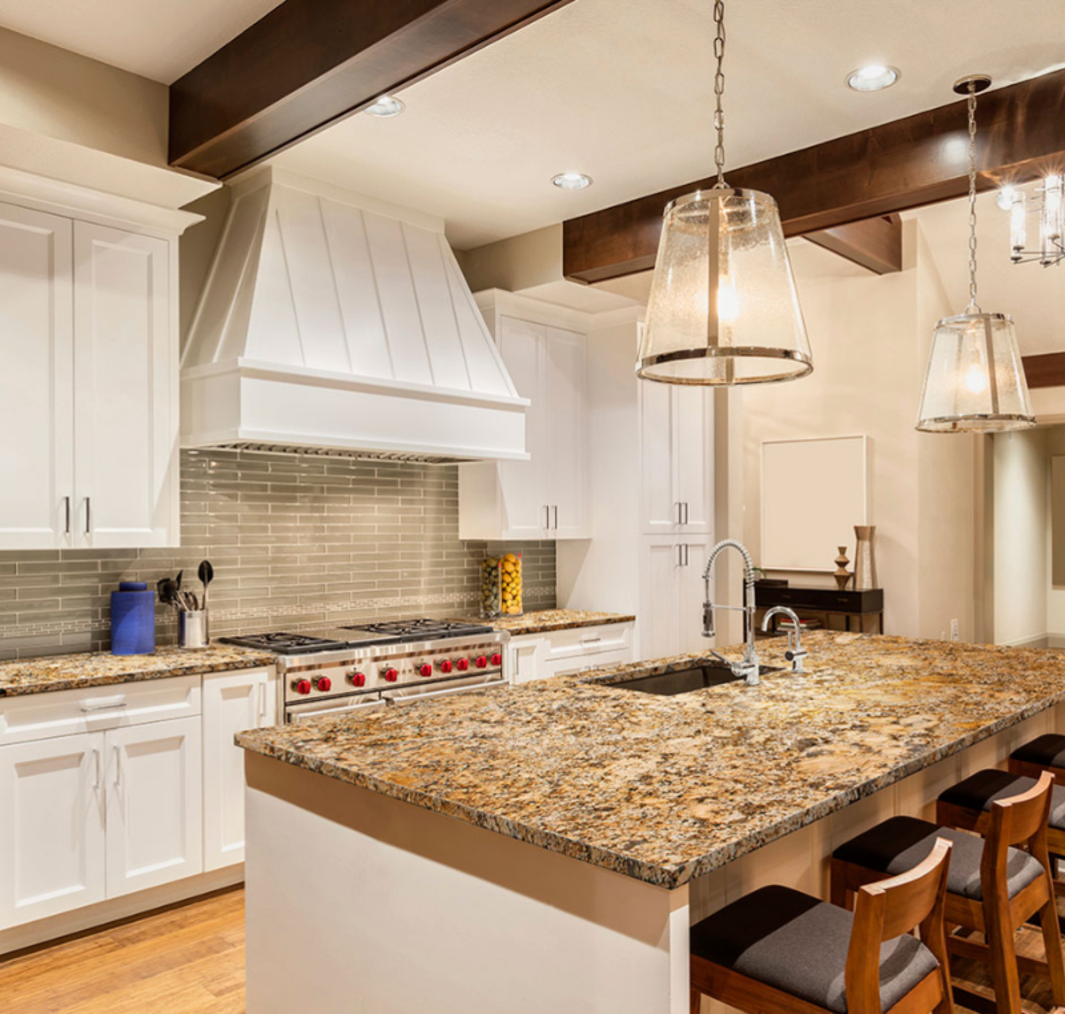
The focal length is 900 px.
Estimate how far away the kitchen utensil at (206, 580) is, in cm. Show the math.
Edges: (205, 559), (205, 609)
Real size ≈ 21.1 cm
Size in pixels = 609 - 559 = 50 px
Distance from the camera = focal length * real size / size in pixels = 900 * 21.1 / 50 = 379.8 cm
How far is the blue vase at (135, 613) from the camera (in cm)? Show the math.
Edges: (132, 581), (132, 654)
Real size ≈ 28.6 cm
Size in pixels = 654 - 581 = 73 px
Distance from the camera = focal length * real size / size in pixels = 900 * 28.6 / 73 = 352.6 cm
